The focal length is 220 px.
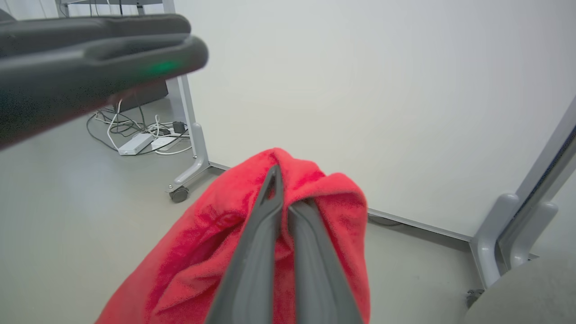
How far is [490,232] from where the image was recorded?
0.557m

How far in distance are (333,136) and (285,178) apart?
0.563 m

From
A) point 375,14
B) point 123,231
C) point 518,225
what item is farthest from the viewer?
point 123,231

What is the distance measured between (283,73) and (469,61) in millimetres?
414

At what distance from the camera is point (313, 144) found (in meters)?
0.664

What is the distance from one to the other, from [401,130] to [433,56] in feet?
0.560

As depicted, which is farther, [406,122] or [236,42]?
[236,42]

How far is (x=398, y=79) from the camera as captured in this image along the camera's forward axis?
493 mm

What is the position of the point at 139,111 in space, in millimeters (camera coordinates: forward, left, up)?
(1629, 1106, 366)

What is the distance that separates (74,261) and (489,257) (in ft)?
3.757

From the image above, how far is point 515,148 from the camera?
45.5 centimetres

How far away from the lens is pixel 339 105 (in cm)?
57.7

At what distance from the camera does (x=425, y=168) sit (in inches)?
22.04

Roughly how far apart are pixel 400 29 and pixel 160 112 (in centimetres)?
171.9

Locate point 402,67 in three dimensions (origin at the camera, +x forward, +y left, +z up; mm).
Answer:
(478, -255, 205)

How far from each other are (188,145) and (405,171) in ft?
3.448

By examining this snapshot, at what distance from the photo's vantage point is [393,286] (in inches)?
21.95

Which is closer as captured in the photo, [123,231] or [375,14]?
[375,14]

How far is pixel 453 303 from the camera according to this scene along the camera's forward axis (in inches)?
20.39

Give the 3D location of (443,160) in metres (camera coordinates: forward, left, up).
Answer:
(0.532, -0.387, -0.002)

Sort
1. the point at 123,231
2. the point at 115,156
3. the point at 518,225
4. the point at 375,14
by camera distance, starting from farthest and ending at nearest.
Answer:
the point at 115,156
the point at 123,231
the point at 518,225
the point at 375,14

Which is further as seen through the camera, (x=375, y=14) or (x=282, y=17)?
(x=282, y=17)

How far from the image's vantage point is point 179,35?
0.283 ft
